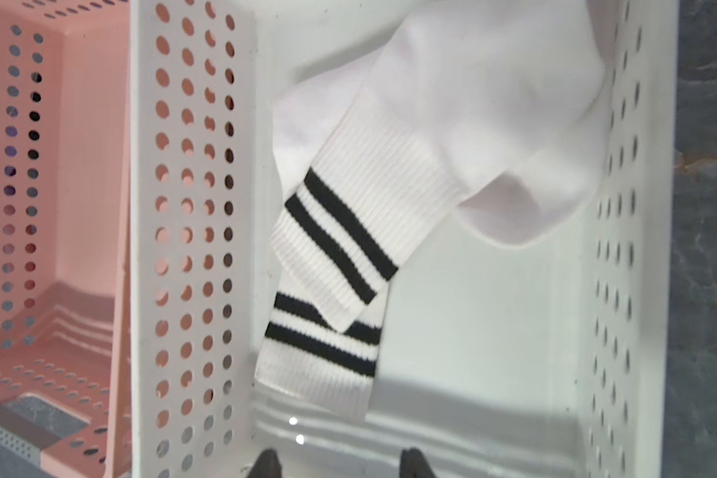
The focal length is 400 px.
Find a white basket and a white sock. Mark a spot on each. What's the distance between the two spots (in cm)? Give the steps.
White basket: at (523, 363), depth ≈ 19.4 cm
White sock: at (487, 74), depth ≈ 16.7 cm
Offset in the image plane ≈ 12.2 cm
Depth offset = 19.4 - 16.7 = 2.7 cm
Straight-line distance = √(offset in the image plane² + depth offset²) = √(12.2² + 2.7²) = 12.5 cm
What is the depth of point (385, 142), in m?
0.19
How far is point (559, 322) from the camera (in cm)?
18.7
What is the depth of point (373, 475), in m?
0.23
